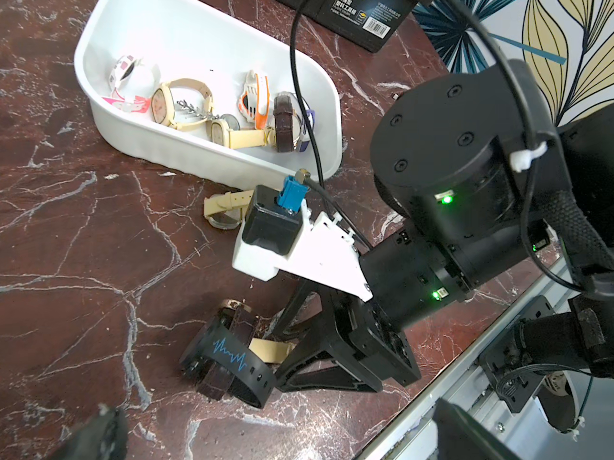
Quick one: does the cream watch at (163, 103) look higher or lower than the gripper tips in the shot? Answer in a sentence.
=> In the shot, the cream watch at (163, 103) appears higher than the gripper tips.
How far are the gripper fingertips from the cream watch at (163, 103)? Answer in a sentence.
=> It measures 0.292 m.
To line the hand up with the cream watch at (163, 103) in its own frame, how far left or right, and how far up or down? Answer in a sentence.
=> It's 0.110 m left and 0.056 m up.
